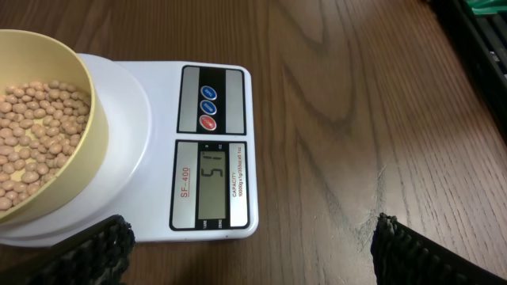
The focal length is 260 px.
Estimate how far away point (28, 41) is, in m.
0.17
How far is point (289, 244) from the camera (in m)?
0.20
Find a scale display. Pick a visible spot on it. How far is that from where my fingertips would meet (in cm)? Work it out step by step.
Where the fingertips would meet: pixel (252, 233), depth ≈ 9.5 cm
Scale display: pixel (211, 181), depth ≈ 19.3 cm
Forward = object depth - fingertip depth = 19.3 - 9.5 = 9.8 cm
Right of the fingertips ≈ -3.1 cm
Down from the fingertips ≈ -0.5 cm
Distance = √(forward² + right² + down²) = √(9.8² + (-3.1)² + (-0.5)²) = 10.3 cm
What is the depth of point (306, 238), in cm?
19.7
